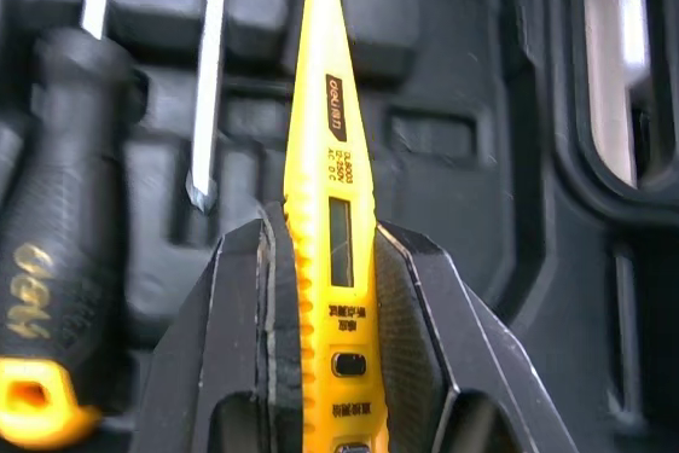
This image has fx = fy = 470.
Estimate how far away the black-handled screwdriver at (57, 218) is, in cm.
10.3
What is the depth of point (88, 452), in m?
0.097
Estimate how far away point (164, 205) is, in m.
0.108
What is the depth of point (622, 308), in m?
0.123
